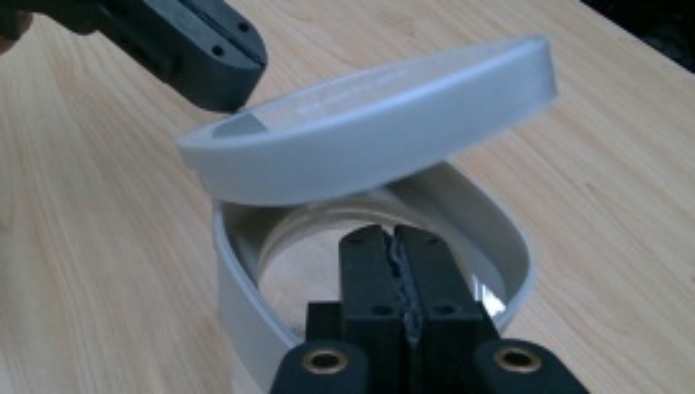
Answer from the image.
What's the front-to-back distance from the container at (496,238) to the point at (678,132), relative to the camera?
A. 378 millimeters
B. 204 millimeters

B

Along the camera's viewing axis, how much farther is the point at (365,49) than the point at (309,327)?
A. 1353 millimeters
B. 150 millimeters
C. 312 millimeters
D. 650 millimeters

C

Does the lid at (377,119) lie beyond 40 millimeters of the camera?
A. Yes
B. No

A

